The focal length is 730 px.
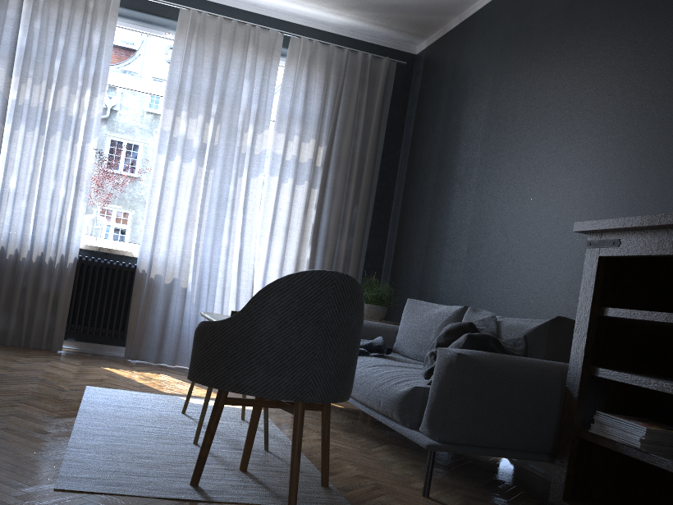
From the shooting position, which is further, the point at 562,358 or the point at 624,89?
the point at 624,89

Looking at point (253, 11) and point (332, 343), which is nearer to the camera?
point (332, 343)

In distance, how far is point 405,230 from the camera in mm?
6030

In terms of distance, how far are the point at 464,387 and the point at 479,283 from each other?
188 centimetres

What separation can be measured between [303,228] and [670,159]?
3.29 metres

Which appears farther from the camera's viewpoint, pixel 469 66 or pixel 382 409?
pixel 469 66

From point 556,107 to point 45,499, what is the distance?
10.7 ft

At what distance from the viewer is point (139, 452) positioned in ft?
9.23

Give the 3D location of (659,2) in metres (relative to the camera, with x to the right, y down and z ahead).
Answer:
(1.49, -1.15, 3.43)

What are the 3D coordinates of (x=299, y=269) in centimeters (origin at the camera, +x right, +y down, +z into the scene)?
(-31, 14, 594)

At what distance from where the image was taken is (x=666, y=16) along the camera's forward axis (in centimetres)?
336

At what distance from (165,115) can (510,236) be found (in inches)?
114

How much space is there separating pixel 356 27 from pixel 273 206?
1.69 metres

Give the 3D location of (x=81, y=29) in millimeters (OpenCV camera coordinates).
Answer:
(-1909, -1669, 5503)

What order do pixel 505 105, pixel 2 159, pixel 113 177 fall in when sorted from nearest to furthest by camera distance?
pixel 505 105
pixel 2 159
pixel 113 177

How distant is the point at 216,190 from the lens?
5.80 m

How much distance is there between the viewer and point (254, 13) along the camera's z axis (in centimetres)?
609

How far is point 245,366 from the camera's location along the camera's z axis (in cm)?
241

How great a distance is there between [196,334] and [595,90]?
247cm

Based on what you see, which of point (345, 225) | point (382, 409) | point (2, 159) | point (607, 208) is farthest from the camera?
point (345, 225)

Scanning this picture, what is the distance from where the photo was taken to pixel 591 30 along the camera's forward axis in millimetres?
3923

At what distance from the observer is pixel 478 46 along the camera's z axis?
17.3ft

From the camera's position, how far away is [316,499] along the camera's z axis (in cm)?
255
